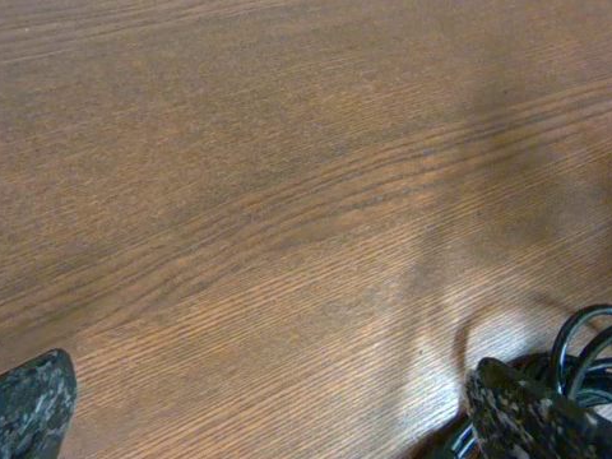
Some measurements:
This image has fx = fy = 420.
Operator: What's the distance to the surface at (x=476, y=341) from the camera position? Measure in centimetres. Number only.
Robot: 24.1
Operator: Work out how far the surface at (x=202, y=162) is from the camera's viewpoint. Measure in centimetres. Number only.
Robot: 24.0
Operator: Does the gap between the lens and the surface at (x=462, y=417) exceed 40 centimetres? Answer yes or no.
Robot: No
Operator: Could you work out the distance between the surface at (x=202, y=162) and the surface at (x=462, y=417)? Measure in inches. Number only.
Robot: 7.9
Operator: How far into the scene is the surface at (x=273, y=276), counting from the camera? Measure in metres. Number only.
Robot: 0.227
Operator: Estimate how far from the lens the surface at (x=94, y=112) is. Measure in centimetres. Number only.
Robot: 23.5
